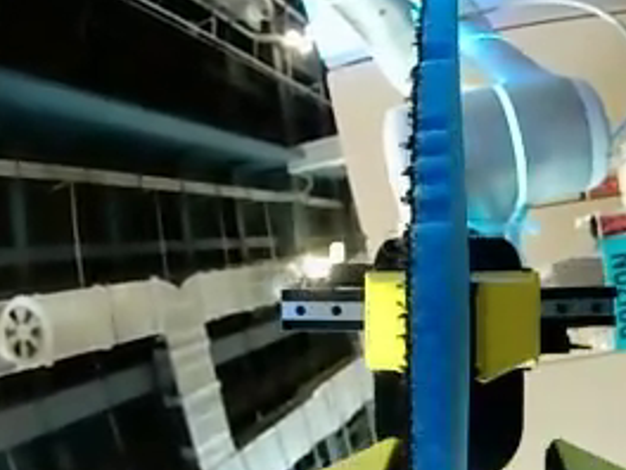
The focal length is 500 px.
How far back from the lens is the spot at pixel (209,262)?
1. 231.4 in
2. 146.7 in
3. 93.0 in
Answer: 1
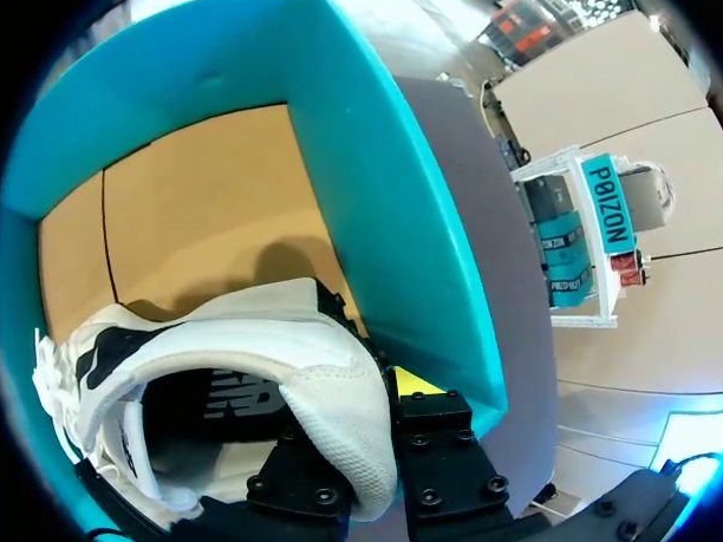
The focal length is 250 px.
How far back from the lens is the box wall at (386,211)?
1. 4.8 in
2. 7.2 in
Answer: 1
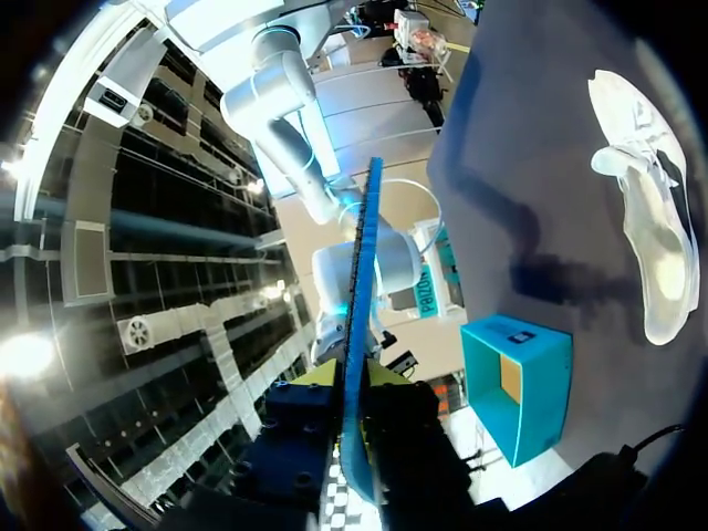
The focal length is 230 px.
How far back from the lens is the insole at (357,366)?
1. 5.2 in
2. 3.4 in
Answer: 2
